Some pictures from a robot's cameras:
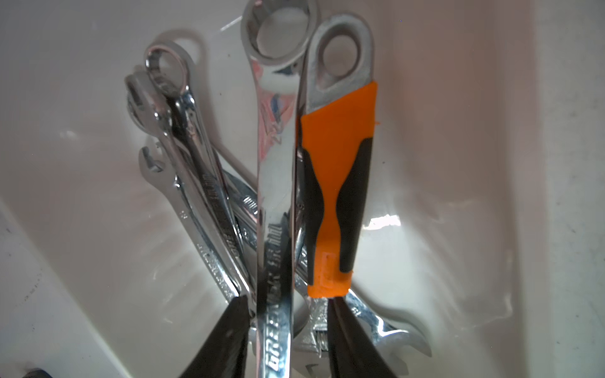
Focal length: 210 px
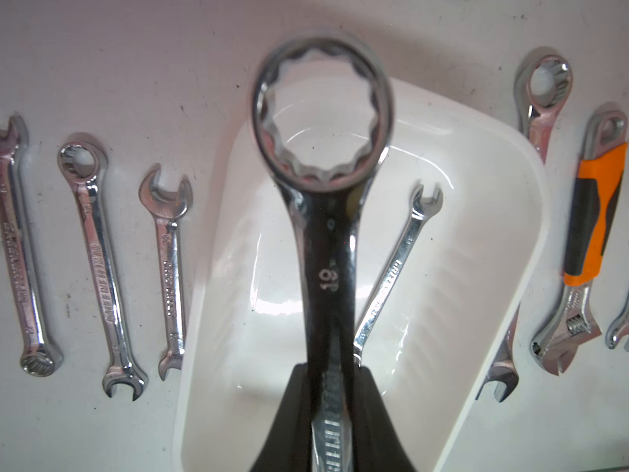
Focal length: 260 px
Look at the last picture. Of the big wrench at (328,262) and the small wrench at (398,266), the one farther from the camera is the small wrench.
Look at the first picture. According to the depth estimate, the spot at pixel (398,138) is 107 millimetres from the camera.
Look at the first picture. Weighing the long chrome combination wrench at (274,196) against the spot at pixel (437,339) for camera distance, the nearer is the long chrome combination wrench at (274,196).
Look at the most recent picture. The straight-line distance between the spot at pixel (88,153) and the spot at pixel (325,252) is 181 millimetres.
